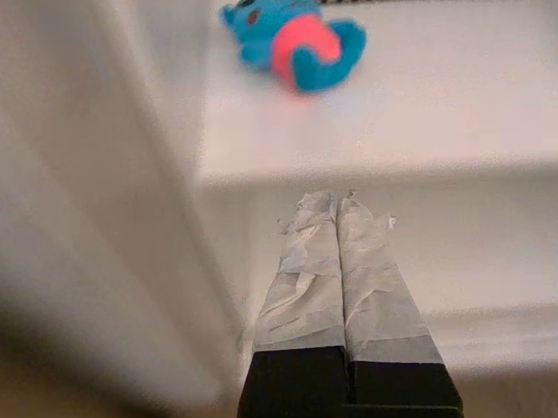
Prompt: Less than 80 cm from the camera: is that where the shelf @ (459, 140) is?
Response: Yes

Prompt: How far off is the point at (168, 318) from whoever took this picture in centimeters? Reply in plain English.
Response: Relative to the camera, the point at (168, 318) sits at a depth of 45.3 cm.

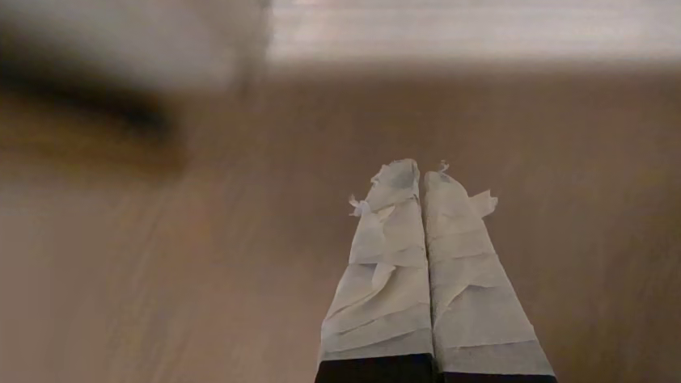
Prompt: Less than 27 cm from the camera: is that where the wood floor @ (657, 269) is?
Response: No

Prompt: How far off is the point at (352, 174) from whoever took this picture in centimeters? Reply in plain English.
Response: Relative to the camera, the point at (352, 174) sits at a depth of 62.2 cm.

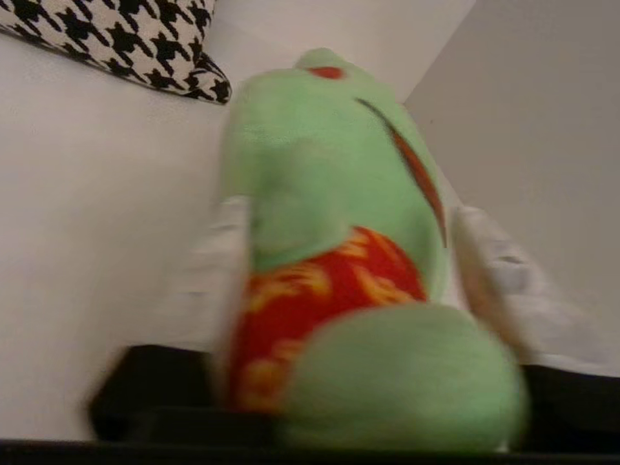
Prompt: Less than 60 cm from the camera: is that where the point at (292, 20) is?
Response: Yes

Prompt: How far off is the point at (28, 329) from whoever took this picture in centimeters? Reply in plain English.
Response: Relative to the camera, the point at (28, 329) sits at a depth of 15.6 cm.

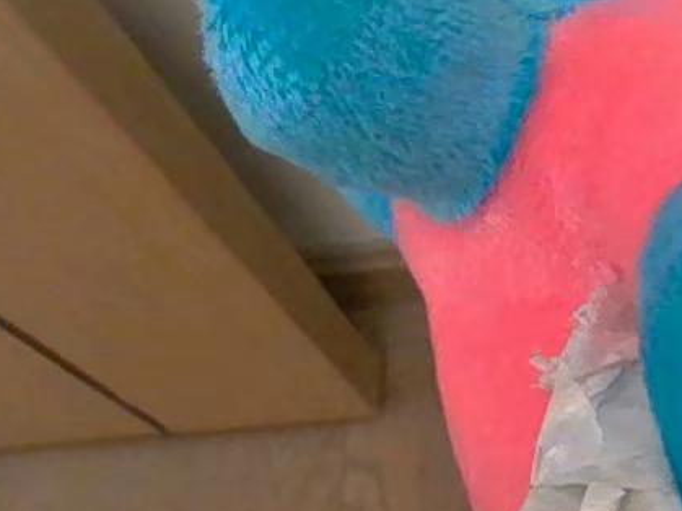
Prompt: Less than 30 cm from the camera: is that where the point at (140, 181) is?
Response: No

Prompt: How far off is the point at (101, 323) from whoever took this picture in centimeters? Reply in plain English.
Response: Relative to the camera, the point at (101, 323) sits at a depth of 61.5 cm.

